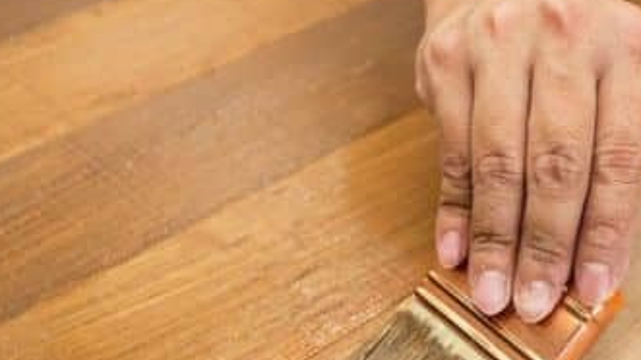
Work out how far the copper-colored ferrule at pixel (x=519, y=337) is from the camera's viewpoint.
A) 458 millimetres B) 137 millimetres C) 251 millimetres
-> A
